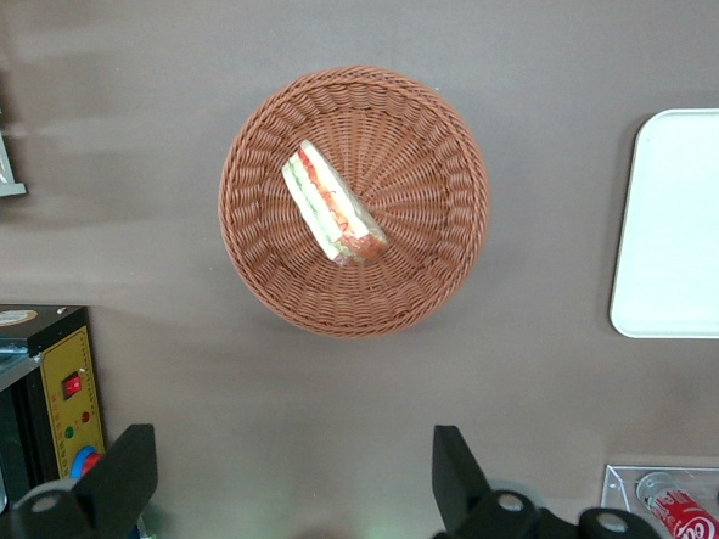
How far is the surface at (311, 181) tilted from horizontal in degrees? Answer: 47 deg
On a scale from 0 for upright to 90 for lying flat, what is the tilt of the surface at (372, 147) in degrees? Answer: 84 deg
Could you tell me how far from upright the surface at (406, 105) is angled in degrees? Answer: 24 deg
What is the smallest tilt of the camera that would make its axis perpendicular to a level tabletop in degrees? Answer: 13 deg
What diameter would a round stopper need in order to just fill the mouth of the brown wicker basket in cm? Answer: 27.4cm
